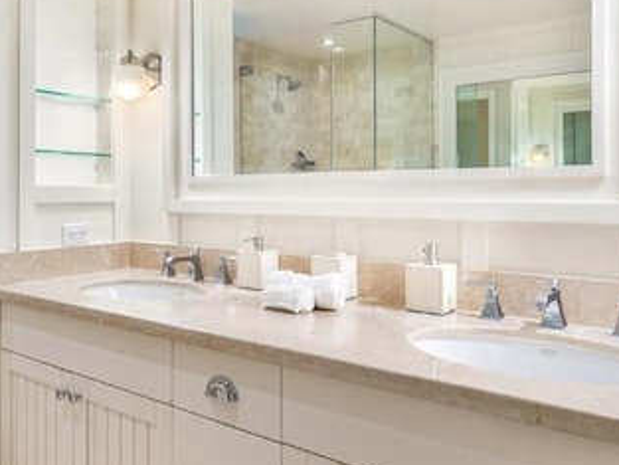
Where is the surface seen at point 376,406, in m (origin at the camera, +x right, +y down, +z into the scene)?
(0.11, 0.30, 1.08)

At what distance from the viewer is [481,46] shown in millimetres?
1572

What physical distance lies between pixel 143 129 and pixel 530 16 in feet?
4.46

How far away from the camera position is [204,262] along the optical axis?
200cm

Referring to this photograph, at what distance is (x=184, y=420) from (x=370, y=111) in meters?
1.01

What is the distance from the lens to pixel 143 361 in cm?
140

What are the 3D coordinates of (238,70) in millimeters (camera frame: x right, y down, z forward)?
(-262, -587, 2028)

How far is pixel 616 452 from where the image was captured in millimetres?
899

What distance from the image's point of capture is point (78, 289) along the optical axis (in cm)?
172

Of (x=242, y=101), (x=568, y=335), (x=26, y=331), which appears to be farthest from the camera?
(x=242, y=101)

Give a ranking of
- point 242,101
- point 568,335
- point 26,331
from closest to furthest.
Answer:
point 568,335, point 26,331, point 242,101

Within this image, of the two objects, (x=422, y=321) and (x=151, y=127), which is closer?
(x=422, y=321)

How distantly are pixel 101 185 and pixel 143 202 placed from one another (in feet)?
0.57

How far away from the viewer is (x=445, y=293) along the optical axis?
1.50 meters

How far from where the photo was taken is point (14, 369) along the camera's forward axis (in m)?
1.70

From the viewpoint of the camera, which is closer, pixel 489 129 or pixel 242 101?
pixel 489 129

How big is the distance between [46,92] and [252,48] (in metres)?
0.75

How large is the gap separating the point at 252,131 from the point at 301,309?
769mm

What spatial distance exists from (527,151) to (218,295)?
3.01 feet

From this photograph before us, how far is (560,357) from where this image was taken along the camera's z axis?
52.8 inches

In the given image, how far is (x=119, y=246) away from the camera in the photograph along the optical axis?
2.13 metres

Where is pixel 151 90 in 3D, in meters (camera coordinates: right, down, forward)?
(-0.61, -0.55, 2.11)
